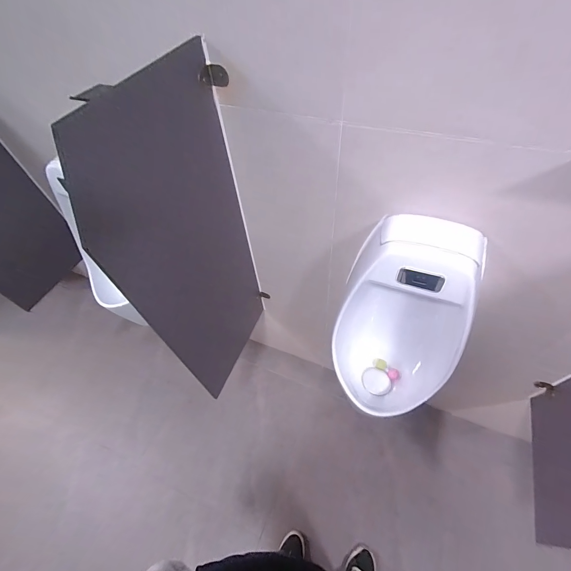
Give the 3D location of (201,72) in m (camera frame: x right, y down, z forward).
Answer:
(-0.163, -0.410, 0.587)

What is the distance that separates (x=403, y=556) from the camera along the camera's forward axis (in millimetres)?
1136

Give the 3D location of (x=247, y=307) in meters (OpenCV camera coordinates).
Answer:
(-0.144, 0.081, 1.142)

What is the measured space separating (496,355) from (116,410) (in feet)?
5.61

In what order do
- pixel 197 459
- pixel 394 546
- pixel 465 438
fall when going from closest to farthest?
pixel 394 546 < pixel 465 438 < pixel 197 459

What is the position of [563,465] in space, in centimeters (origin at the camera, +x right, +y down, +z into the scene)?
(74.9, 48.4, 82.0)

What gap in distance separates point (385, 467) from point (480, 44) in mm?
1391

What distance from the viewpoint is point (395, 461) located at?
126.7cm

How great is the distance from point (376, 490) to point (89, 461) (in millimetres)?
1335

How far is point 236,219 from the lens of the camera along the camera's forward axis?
875mm

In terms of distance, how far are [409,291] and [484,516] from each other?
1.16 m

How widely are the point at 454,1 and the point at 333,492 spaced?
152.7 centimetres

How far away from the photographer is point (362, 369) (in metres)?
1.02

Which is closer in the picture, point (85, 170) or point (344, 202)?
point (85, 170)

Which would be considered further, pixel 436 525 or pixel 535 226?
pixel 436 525

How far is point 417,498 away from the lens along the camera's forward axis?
47.92 inches

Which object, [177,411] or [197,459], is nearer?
[197,459]

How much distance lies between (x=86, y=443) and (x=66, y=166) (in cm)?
158.7

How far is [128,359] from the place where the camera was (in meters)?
1.73

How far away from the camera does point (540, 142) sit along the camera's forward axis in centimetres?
48.8

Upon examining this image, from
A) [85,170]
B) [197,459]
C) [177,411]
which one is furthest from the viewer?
[177,411]

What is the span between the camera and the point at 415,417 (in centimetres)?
131.9

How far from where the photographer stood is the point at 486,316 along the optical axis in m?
0.79
